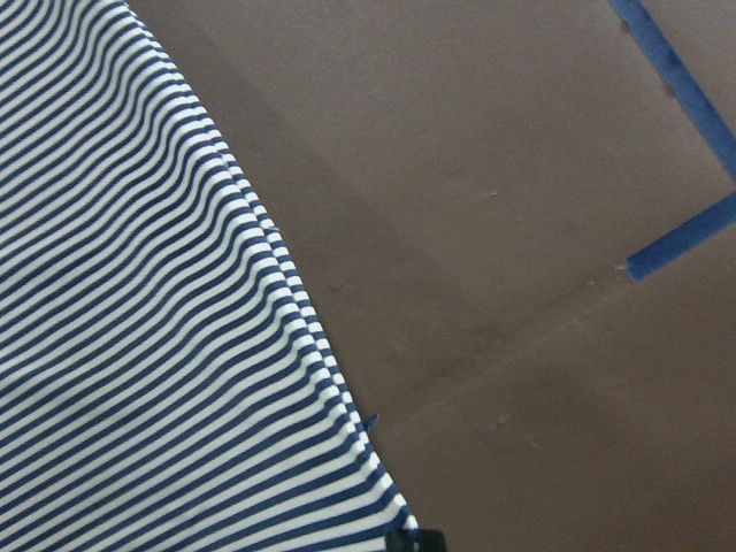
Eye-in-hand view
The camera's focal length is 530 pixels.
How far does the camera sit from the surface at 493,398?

Around 21 centimetres.

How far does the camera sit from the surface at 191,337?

Around 19 centimetres.

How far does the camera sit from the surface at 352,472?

Around 16 centimetres.

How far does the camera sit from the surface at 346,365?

Around 22 centimetres.

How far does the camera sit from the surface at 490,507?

Around 21 centimetres.

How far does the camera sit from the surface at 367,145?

Around 23 centimetres.

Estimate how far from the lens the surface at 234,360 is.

Around 18 centimetres.

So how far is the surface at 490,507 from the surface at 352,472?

The distance is about 8 centimetres.

